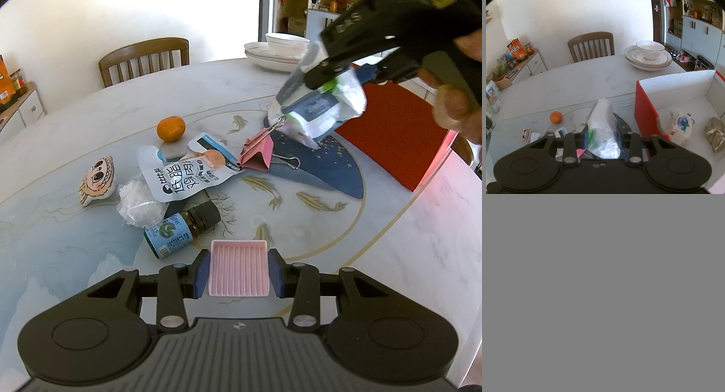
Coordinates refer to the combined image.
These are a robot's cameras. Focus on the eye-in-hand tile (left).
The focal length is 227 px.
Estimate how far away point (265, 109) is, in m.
0.337
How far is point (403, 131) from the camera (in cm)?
20.1
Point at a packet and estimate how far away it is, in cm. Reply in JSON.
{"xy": [319, 111], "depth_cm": 19.2}
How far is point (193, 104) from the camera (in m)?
0.345
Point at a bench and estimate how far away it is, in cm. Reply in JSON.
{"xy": [422, 241], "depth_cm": 17.7}
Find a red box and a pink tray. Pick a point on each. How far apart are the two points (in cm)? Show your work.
Red box: pixel (391, 135), depth ≈ 21.8 cm
Pink tray: pixel (238, 269), depth ≈ 14.2 cm
Offset in the image plane ≈ 22.1 cm
Depth offset = 21.8 - 14.2 = 7.6 cm
Distance = sqrt(offset in the image plane^2 + depth offset^2) = sqrt(22.1^2 + 7.6^2) = 23.4 cm
